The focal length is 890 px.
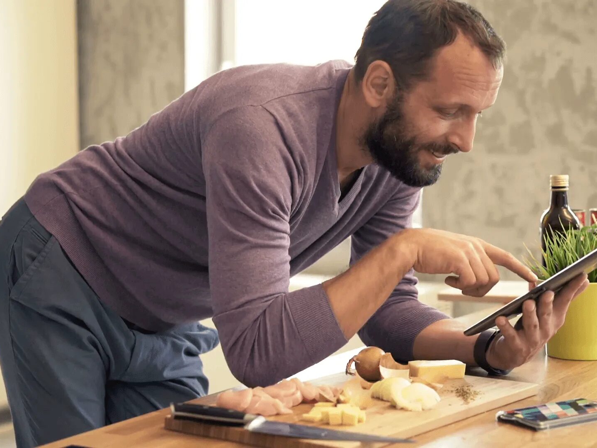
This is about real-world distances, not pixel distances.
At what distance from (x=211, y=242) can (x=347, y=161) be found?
1.04 ft

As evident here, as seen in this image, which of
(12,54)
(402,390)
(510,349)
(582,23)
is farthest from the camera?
(12,54)

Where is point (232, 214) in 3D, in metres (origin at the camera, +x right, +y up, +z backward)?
(-0.09, 0.01, -1.21)

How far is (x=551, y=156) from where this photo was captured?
3308 mm

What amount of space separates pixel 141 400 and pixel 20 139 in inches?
99.2

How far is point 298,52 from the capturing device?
159 inches

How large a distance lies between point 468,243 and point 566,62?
2205mm

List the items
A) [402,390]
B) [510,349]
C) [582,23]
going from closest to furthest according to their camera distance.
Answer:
[402,390]
[510,349]
[582,23]

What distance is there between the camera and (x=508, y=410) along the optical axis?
1.13 meters

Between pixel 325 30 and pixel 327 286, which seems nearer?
pixel 327 286

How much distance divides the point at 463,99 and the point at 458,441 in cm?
52

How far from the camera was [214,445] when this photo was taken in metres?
0.99

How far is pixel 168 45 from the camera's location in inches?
158

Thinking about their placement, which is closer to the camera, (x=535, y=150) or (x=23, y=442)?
(x=23, y=442)

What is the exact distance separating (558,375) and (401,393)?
1.31 ft

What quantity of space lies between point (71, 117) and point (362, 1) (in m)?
1.45

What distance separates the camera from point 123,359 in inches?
60.7

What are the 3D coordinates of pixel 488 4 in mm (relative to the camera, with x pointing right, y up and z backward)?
(705, 815, -3340)

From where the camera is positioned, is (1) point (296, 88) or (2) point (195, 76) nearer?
(1) point (296, 88)

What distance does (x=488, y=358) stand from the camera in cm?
136

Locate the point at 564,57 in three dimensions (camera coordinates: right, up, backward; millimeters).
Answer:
(960, 603, -3260)

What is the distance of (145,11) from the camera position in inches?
159

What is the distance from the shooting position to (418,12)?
132cm
